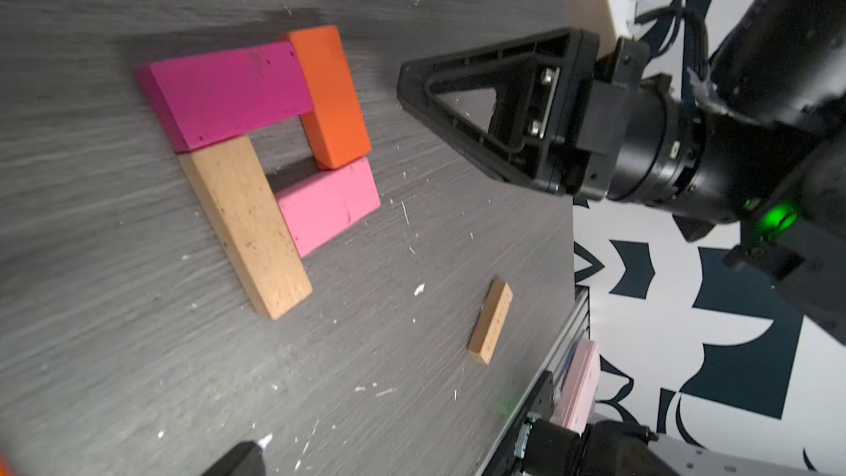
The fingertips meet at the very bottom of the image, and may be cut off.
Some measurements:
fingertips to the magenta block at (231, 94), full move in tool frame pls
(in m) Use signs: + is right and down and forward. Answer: [-0.080, -0.076, 0.097]
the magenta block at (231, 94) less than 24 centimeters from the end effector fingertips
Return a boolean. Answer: True
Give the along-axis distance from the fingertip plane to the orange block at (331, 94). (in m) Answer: 0.139
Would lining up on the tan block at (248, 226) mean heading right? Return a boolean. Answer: False
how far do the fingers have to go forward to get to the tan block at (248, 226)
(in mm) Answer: 84
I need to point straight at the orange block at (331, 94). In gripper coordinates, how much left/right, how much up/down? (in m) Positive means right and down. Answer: [-0.051, -0.072]
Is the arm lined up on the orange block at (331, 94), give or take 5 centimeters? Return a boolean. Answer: False
